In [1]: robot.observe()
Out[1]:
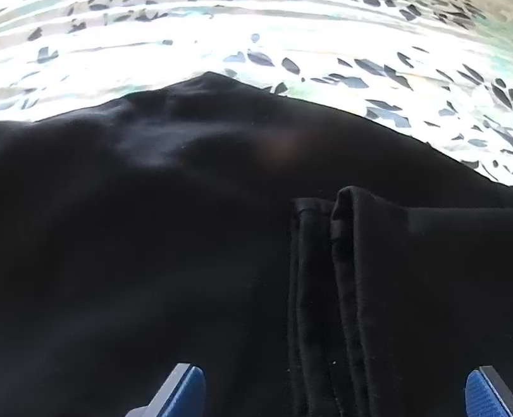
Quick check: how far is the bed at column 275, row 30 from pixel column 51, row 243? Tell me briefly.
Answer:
Estimated: 0.319 meters.
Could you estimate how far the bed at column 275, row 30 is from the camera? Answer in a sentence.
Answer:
The depth is 0.390 meters.
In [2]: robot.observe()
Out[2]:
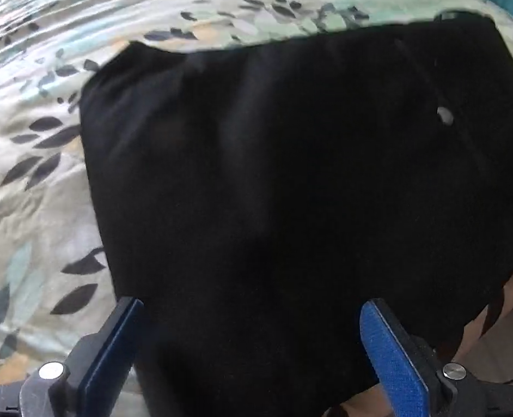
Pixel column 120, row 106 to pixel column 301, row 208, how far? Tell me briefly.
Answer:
0.132 meters
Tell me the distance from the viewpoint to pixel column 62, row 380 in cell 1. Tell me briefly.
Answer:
0.141 meters or so.
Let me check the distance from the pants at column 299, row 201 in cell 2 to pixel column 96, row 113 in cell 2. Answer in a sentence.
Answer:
I get 0.146 meters.
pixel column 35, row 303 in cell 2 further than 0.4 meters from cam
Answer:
no
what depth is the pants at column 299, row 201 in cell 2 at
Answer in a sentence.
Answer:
I'd say 0.157 meters.
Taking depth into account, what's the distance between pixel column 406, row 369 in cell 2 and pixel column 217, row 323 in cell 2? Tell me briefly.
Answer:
About 0.079 meters.
